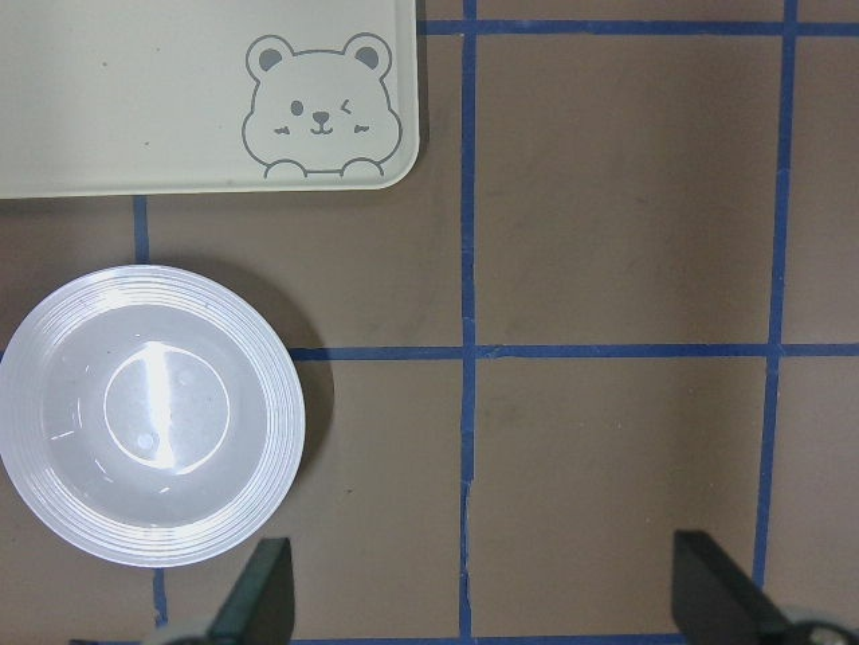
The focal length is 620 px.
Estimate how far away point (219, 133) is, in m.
0.453
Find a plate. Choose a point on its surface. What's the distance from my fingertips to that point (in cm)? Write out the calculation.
Where the fingertips would meet: at (478, 547), depth ~ 16.0 cm
Plate: at (153, 403), depth ~ 47.3 cm
Forward = object depth - fingertip depth = 47.3 - 16.0 = 31.3 cm
Right of the fingertips ~ -22.3 cm
Down from the fingertips ~ 0.4 cm
Total distance = sqrt(forward**2 + right**2 + down**2) = sqrt(31.3**2 + (-22.3)**2 + 0.4**2) = 38.4 cm
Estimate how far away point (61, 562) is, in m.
0.496
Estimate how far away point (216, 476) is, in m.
0.477
